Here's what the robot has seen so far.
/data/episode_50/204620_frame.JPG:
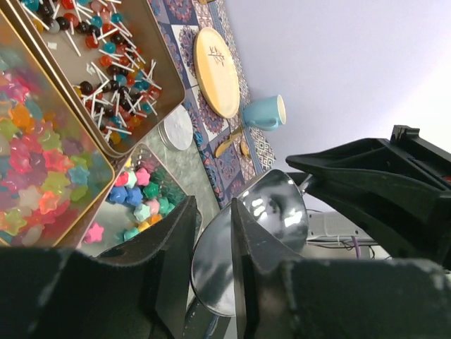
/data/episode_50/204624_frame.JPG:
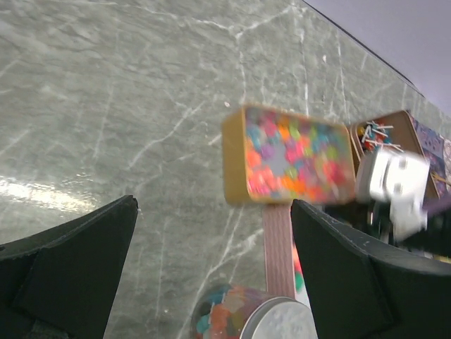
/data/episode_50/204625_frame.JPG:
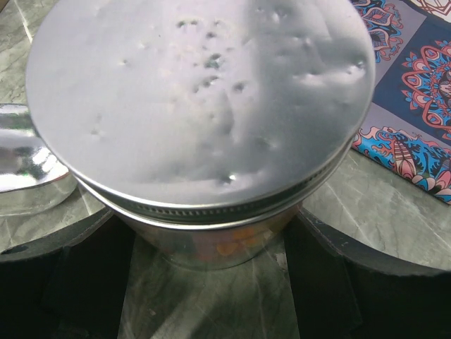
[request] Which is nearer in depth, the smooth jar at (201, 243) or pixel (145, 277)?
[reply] The smooth jar at (201, 243)
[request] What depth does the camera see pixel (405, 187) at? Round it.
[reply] 16 cm
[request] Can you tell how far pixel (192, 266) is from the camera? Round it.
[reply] 13 cm
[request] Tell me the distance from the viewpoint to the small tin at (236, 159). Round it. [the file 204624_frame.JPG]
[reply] 32 cm
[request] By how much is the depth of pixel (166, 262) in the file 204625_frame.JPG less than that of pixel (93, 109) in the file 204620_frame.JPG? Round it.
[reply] 17 cm
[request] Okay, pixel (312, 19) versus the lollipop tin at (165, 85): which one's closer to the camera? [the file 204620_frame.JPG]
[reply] The lollipop tin at (165, 85)
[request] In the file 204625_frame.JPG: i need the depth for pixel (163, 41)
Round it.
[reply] 7 cm
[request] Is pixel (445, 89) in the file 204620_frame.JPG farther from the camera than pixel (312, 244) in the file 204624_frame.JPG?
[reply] Yes
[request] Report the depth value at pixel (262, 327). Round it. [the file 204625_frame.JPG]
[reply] 13 cm
